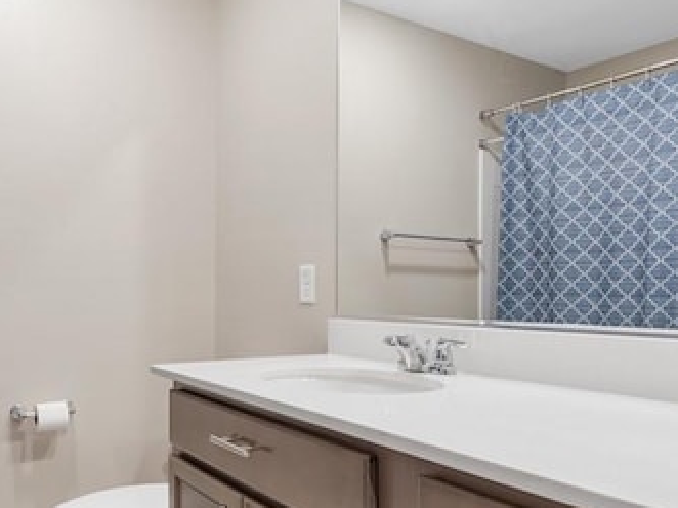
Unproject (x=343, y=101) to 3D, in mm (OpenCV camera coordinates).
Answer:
(-1, -448, 1813)

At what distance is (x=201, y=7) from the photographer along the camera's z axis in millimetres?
2378

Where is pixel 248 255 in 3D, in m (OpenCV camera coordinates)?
(-0.34, 0.01, 2.16)

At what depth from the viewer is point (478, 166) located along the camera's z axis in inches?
60.1

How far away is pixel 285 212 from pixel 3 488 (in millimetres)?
1324

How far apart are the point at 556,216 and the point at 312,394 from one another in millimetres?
679

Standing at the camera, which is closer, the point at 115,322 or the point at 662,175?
the point at 662,175

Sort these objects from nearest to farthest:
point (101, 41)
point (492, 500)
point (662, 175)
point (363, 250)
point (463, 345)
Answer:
point (492, 500)
point (662, 175)
point (463, 345)
point (363, 250)
point (101, 41)

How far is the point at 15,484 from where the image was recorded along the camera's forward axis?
5.88 ft

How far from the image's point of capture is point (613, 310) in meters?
1.24

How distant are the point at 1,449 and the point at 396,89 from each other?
66.0 inches

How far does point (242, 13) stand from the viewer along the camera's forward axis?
2.27 meters

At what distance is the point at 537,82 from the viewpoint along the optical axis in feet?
4.69

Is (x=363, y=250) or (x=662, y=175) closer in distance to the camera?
(x=662, y=175)

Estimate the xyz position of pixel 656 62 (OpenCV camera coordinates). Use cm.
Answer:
(57, -35, 123)

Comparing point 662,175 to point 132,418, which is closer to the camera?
point 662,175

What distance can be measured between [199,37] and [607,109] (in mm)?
1629

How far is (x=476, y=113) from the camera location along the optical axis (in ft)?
5.04

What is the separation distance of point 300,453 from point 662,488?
1.71 ft

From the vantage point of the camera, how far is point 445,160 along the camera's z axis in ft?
5.23

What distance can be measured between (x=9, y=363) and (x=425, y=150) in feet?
4.82

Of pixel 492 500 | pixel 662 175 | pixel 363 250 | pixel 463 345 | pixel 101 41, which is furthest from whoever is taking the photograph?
pixel 101 41

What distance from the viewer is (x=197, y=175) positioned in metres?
2.31
